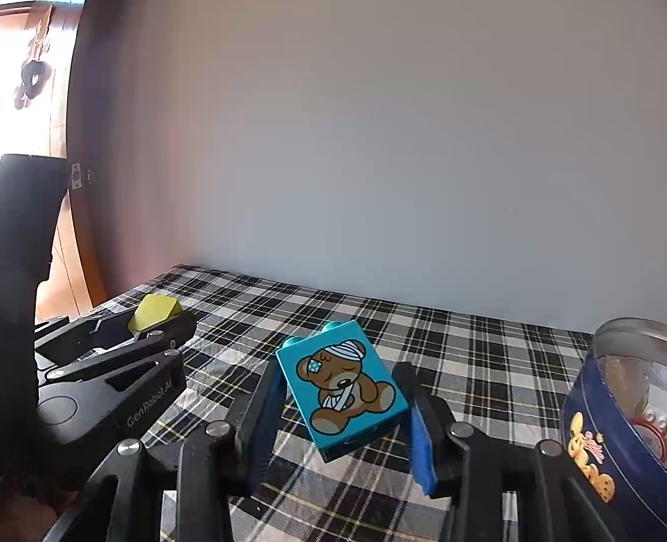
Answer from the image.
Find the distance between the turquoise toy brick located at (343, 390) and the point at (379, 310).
29.1 cm or so.

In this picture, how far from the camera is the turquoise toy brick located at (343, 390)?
Looks like 9.0 cm.

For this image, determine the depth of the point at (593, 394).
Roughly 13.9 cm.

